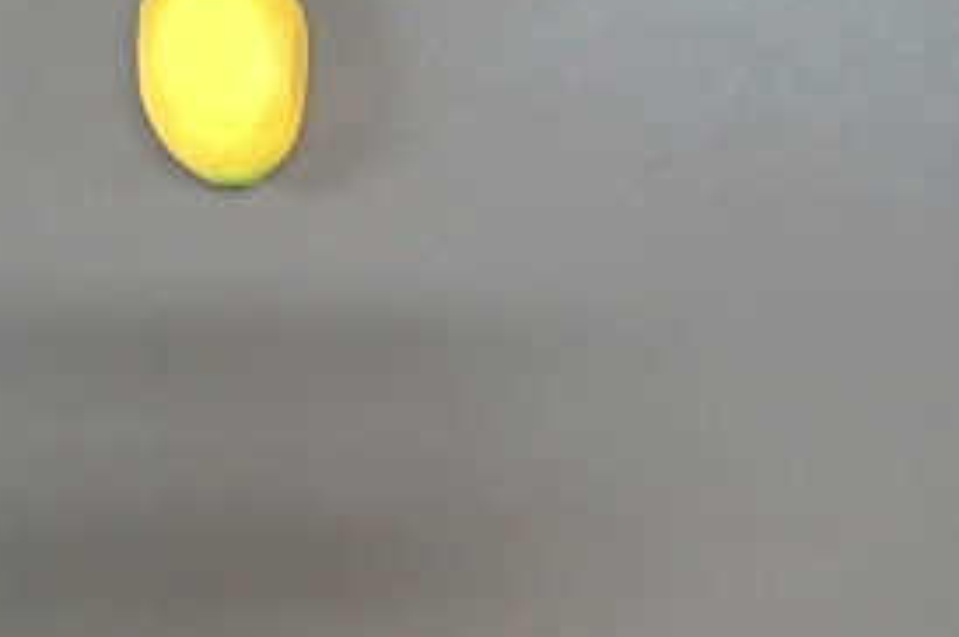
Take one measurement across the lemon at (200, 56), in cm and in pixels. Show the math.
Physical span ≈ 5.9 cm
Opposite edges: (138, 56), (306, 56)
Span in pixels = 306 - 138 = 168 px
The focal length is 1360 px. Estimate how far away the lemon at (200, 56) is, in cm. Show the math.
Distance from the camera = focal length * physical span / span in pixels = 1360 * 5.9 / 168 = 47.8 cm
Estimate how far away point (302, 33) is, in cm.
49.2
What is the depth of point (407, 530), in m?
0.56
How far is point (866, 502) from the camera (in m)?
0.55
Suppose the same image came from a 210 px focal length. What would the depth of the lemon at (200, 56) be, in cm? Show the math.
Distance from the camera = focal length * physical span / span in pixels = 210 * 5.9 / 168 = 7.4 cm
